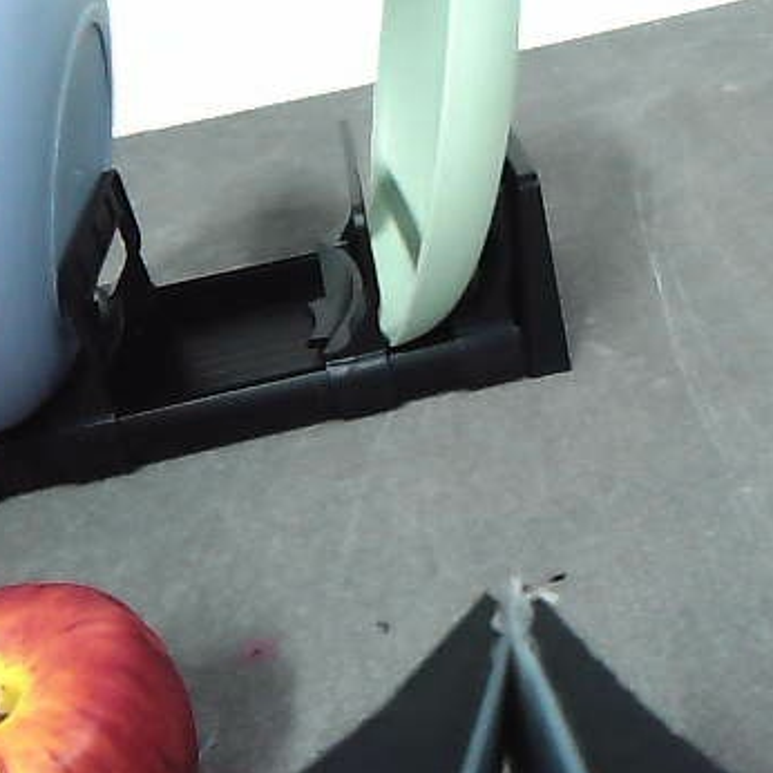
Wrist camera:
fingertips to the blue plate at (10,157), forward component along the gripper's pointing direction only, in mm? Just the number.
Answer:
178
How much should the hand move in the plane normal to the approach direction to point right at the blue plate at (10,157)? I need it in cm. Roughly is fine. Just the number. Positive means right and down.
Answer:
-14, -4
